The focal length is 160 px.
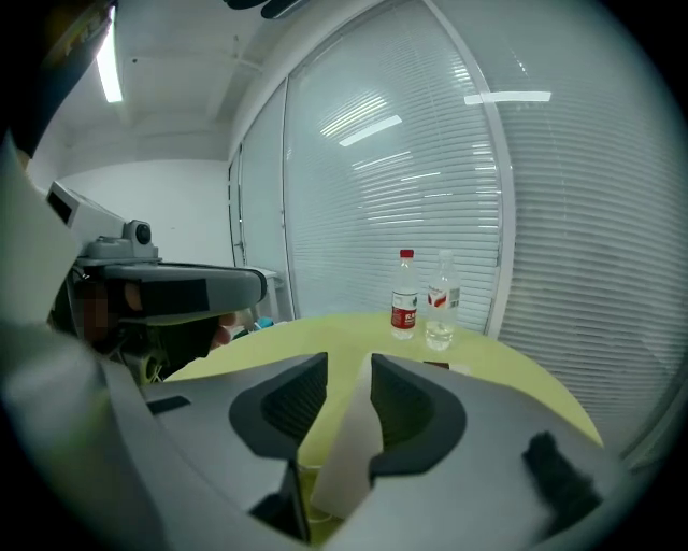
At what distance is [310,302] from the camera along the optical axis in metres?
1.015

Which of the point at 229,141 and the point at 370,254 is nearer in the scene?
the point at 370,254

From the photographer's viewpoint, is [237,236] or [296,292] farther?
[237,236]

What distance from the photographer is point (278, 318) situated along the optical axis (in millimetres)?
1268

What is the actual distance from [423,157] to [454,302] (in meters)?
0.449

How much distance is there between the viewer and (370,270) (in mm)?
655

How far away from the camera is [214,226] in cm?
224.4

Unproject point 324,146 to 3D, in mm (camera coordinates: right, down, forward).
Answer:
(-108, -643, 690)

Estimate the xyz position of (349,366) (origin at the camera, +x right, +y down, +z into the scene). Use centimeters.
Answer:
(0.9, 19.4, 31.6)

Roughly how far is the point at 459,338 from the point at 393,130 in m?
0.705

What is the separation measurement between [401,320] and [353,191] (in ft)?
1.767

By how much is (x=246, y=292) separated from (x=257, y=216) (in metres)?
1.576

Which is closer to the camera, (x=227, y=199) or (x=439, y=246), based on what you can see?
(x=439, y=246)

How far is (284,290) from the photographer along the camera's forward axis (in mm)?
1190

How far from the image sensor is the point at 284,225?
102.0 centimetres

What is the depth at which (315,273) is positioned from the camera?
0.917 metres

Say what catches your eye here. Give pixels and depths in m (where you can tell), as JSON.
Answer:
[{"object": "red-capped bottle", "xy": [405, 294], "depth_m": 0.366}, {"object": "clear bottle", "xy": [442, 302]}]

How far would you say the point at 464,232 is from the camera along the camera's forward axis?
15.61 inches
